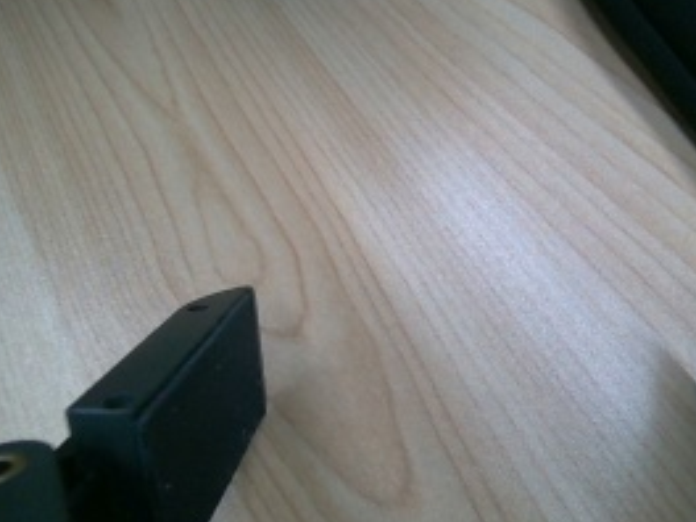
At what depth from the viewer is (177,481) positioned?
0.212ft

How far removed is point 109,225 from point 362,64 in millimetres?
70

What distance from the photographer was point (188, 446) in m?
0.067

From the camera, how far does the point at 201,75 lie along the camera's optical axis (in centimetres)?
15.0

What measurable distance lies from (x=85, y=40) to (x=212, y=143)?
5.3 cm

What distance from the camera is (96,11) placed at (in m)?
0.167

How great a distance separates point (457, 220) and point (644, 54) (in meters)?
0.068

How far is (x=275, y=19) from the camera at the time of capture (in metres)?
0.159

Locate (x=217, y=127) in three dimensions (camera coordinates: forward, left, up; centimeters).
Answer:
(14.0, 3.0, 3.1)

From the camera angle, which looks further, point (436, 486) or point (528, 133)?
point (528, 133)

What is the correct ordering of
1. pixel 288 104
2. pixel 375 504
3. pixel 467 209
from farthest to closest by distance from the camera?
pixel 288 104, pixel 467 209, pixel 375 504

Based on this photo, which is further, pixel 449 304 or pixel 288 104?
pixel 288 104

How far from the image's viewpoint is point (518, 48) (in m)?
0.144

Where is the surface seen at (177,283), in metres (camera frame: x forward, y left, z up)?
(0.120, 0.033, -0.005)

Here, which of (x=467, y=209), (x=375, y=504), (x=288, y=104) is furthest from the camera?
(x=288, y=104)

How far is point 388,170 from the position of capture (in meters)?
0.128

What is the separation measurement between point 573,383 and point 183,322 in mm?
66

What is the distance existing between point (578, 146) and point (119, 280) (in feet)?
0.335

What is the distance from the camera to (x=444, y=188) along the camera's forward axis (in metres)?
0.124

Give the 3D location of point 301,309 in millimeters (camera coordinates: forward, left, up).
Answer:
(113, 8, -9)

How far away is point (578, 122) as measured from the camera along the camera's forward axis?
0.129m

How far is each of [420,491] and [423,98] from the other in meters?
0.090
